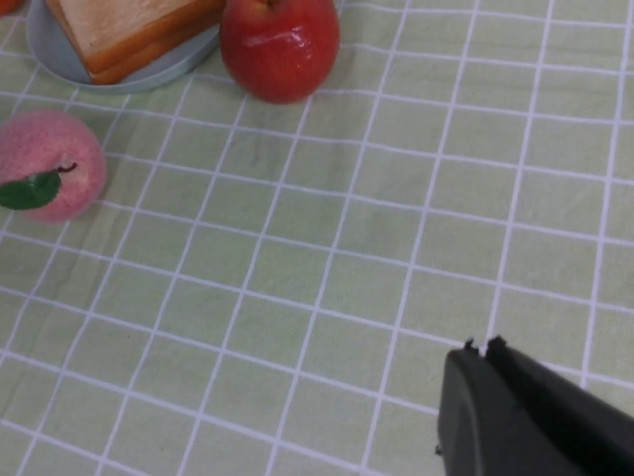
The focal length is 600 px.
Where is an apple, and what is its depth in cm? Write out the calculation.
Pixel: (279, 34)
Opposite edges: (220, 51), (337, 51)
Apparent size = 337 - 220 = 117 px
True size ≈ 7.6 cm
Distance from the camera = focal length * true size / apparent size = 600 * 7.6 / 117 = 39.0 cm
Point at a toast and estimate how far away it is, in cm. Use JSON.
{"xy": [121, 32], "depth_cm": 45.5}
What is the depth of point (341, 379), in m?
0.338
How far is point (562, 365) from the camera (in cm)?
31.2
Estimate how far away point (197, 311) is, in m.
0.378
